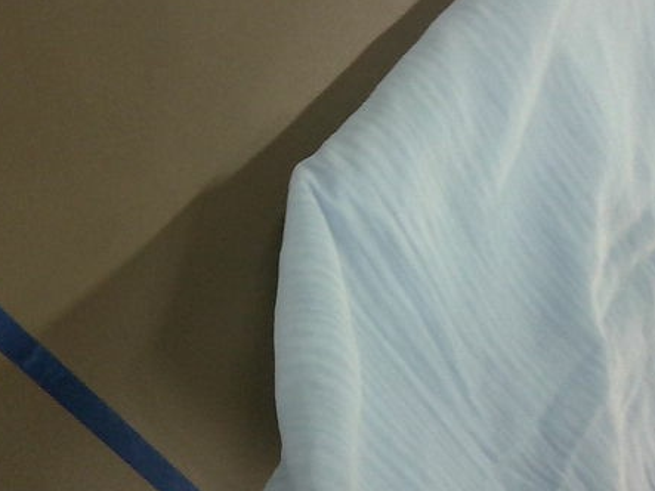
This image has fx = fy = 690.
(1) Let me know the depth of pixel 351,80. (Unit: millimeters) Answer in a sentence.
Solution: The camera is separated from pixel 351,80 by 261 mm.
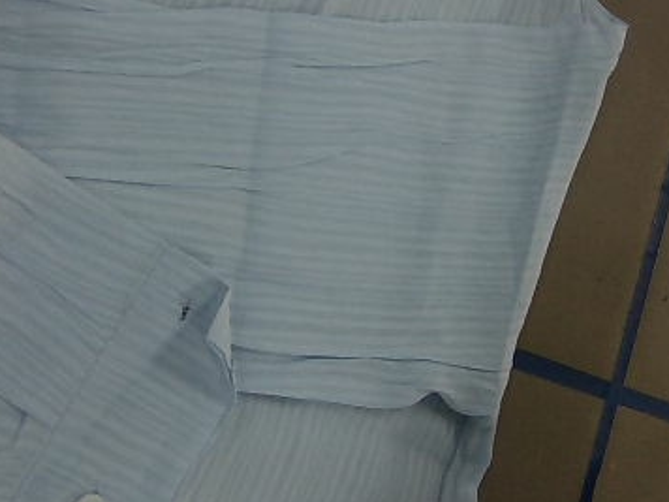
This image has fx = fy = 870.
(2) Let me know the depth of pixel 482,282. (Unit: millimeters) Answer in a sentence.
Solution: The camera is separated from pixel 482,282 by 395 mm.
